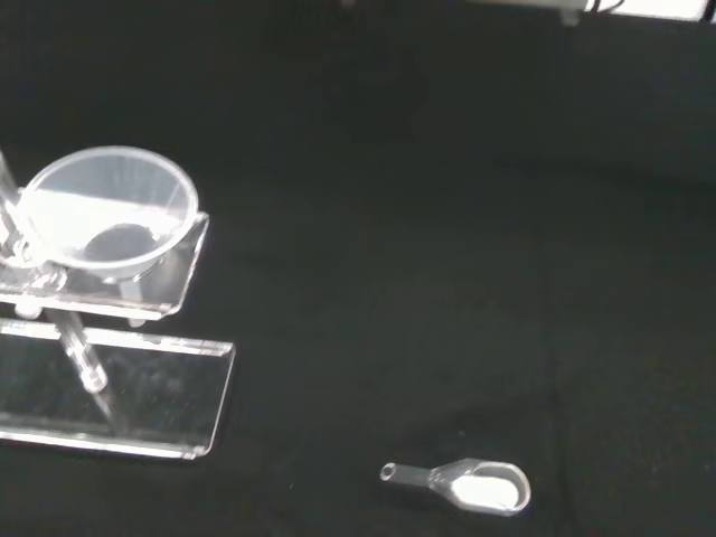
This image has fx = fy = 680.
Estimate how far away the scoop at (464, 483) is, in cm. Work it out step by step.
Physical size ≈ 10.9 cm
Edges: (380, 473), (530, 492)
Apparent size = √((530 − 380)² + (492 − 473)²) = 151 px
Distance = focal length × physical size / apparent size = 680 × 10.9 / 151 = 49.1 cm
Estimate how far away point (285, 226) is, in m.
0.656
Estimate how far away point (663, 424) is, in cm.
54.8
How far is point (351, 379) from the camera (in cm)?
55.4
